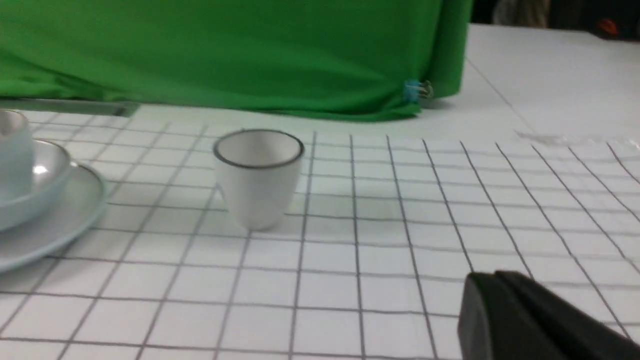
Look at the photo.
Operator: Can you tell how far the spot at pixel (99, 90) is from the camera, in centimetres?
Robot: 63.0
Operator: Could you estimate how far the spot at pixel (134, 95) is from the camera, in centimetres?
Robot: 63.5
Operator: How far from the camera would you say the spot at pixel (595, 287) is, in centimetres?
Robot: 37.8
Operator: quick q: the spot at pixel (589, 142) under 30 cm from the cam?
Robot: No.
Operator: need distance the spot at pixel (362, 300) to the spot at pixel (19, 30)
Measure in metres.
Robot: 0.579
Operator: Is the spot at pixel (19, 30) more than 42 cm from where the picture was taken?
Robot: Yes.
